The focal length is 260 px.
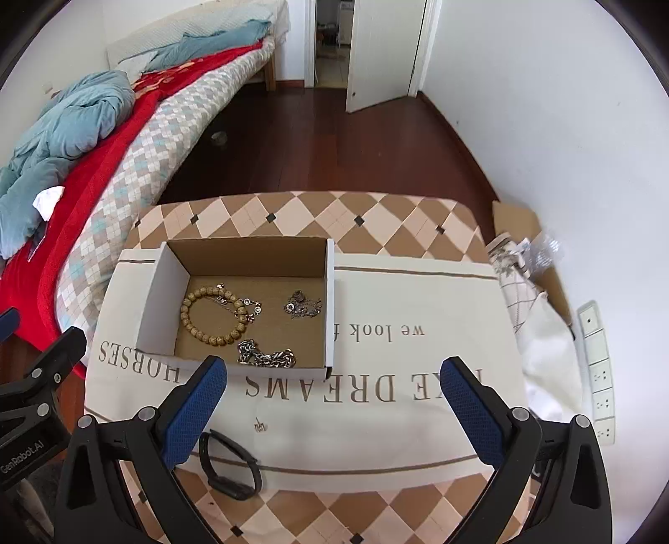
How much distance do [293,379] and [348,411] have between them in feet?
0.206

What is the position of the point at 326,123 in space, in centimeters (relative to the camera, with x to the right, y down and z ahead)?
(-3.9, -94.9, 131.4)

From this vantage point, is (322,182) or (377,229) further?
(322,182)

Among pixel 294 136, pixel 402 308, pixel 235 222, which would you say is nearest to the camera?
pixel 402 308

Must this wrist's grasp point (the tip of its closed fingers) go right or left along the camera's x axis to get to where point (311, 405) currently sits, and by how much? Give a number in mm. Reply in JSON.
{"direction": "left", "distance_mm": 23}

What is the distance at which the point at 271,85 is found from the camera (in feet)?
5.133

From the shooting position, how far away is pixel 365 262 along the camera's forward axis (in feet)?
1.026

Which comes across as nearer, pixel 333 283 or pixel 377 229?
pixel 333 283

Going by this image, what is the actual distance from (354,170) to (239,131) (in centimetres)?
77.2

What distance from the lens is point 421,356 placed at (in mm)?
259

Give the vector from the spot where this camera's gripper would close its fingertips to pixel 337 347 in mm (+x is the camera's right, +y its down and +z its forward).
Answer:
(3, 29, 132)

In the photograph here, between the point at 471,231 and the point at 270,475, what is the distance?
0.413 metres

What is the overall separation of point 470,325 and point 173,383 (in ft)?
1.146

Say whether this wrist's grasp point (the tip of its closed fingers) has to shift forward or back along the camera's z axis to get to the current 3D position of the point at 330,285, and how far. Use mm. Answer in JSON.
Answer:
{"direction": "forward", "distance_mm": 86}

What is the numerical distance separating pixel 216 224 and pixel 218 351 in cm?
18.2

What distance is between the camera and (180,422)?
0.065 meters

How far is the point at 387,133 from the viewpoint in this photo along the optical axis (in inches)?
51.17

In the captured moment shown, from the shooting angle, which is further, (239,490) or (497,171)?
(497,171)

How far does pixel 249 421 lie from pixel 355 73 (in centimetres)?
169.5

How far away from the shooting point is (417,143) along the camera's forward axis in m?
1.271

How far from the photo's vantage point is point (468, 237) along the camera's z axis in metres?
0.345

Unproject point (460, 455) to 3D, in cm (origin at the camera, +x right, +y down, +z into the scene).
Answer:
(13.6, 18.2, 20.6)

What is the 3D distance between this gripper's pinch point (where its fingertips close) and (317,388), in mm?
130

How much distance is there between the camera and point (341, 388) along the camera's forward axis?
0.790 ft

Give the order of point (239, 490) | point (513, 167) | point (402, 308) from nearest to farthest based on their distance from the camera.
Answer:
point (239, 490) → point (402, 308) → point (513, 167)

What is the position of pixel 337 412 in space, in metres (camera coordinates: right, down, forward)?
(0.004, 0.124, 0.229)

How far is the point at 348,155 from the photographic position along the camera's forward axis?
1.151 meters
